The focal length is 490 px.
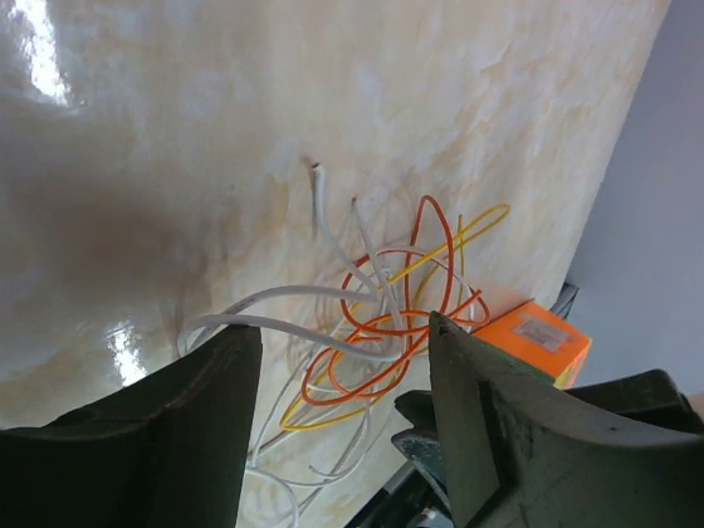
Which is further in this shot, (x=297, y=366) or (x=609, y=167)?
(x=609, y=167)

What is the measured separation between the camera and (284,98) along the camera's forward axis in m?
0.14

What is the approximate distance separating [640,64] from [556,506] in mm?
466

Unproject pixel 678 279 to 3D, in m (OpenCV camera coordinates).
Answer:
(0.365, 0.018, 0.554)

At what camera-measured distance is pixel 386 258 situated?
226mm

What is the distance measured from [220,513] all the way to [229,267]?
0.07 metres

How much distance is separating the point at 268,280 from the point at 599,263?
1.792ft

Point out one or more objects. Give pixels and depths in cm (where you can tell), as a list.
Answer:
- orange box (541,338): 40.1 cm
- cables (384,326)

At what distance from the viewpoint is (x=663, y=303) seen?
1.891 ft

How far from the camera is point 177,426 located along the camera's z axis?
7.5 centimetres

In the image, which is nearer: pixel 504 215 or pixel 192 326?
pixel 192 326

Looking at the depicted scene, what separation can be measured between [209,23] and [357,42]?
55 mm

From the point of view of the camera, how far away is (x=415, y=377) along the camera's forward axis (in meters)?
0.32

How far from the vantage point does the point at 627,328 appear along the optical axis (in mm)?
618

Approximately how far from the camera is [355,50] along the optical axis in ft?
0.50

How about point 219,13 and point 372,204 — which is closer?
point 219,13

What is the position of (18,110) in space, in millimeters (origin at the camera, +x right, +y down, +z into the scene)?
(-64, -29, 91)

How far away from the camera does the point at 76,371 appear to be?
0.13 meters
